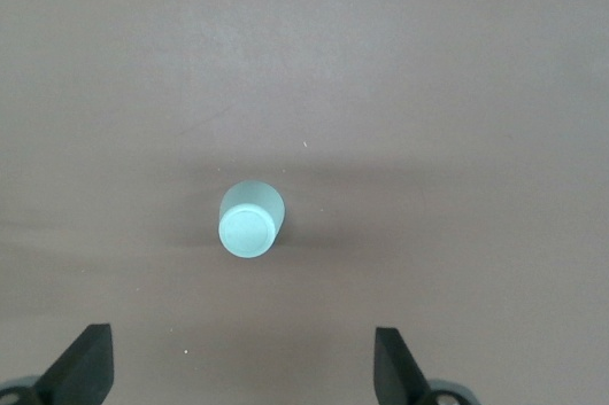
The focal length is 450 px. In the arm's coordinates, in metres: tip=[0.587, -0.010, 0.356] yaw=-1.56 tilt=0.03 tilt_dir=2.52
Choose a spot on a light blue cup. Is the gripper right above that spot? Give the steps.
Light blue cup: pixel (253, 208)
Spot straight below the gripper: (269, 186)
Offset right in the image ≈ -0.015 m
Offset up in the image ≈ -0.010 m
Image right, in the arm's axes = (cos(yaw), sin(yaw)) = (cos(-1.56), sin(-1.56)) = (0.011, -1.000)
Image up, in the arm's axes = (-sin(yaw), cos(yaw)) = (1.000, 0.011)
Move = offset right * image right + offset up * image up = -0.015 * (0.011, -1.000) + (-0.010) * (1.000, 0.011) = (-0.010, 0.015) m
Goal = tip + move = (0.587, -0.010) + (-0.010, 0.015) = (0.577, 0.005) m
Distance to move = sqrt((-0.010)^2 + 0.015^2) = 0.018 m
Lined up (within 0.02 m)? 0.018 < 0.02, so yes
